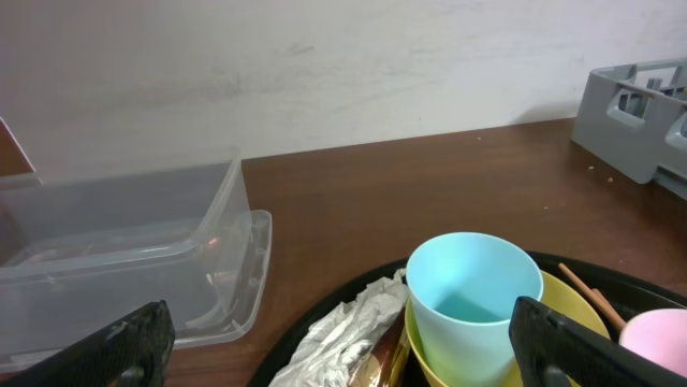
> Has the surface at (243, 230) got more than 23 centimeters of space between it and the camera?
Yes.
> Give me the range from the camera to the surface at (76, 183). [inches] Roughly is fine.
About 16 inches.
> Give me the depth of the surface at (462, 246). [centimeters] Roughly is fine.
About 24 centimeters.
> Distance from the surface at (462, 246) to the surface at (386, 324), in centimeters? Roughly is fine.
About 8 centimeters.
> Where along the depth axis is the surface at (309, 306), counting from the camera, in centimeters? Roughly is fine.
About 32 centimeters.
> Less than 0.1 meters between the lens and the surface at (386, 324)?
No.
